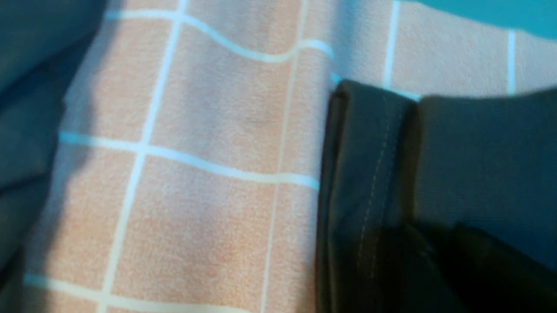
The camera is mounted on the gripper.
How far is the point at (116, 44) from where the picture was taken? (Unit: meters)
0.128 meters.
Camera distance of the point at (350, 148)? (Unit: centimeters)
10.8 centimeters.
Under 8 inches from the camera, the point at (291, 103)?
Yes.
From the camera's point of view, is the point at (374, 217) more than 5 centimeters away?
Yes.
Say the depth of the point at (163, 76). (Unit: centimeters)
12.3 centimeters.
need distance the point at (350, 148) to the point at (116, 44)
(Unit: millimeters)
83 millimeters.
